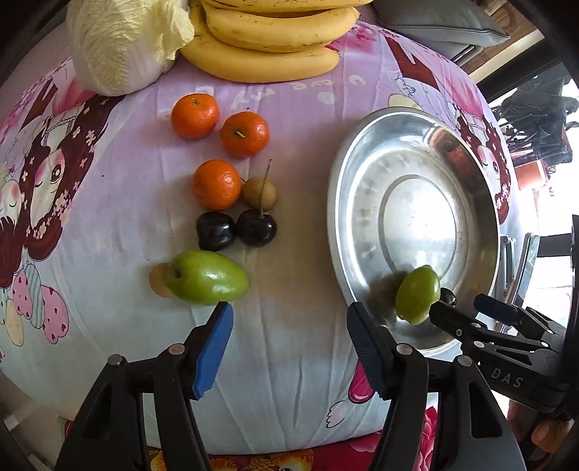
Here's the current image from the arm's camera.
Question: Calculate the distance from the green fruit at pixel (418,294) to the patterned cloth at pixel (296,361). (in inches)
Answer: 3.8 in

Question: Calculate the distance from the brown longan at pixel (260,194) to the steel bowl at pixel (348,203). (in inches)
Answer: 2.4 in

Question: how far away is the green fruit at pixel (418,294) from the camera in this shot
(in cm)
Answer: 13.5 cm

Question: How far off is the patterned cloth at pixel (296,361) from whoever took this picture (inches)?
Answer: 5.4 in

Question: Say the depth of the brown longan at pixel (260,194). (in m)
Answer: 0.132 m

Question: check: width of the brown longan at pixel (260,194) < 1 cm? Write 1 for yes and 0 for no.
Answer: 0

